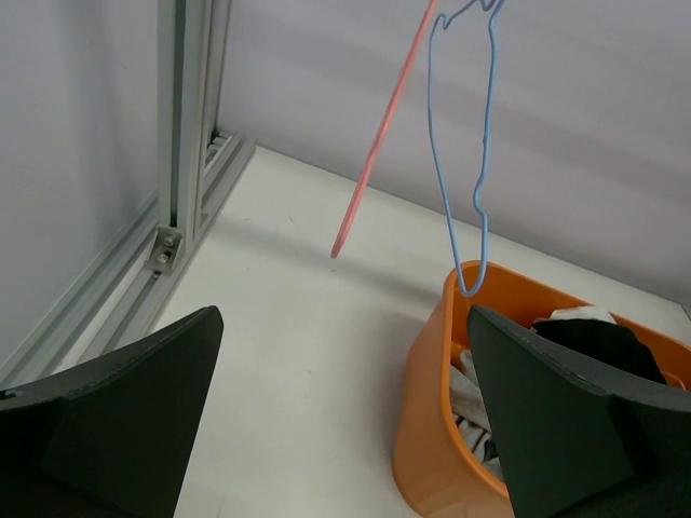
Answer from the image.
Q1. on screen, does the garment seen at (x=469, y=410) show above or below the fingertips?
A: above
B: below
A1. B

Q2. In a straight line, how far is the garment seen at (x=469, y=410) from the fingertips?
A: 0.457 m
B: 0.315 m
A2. B

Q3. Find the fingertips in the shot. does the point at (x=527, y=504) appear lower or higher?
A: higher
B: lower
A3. B

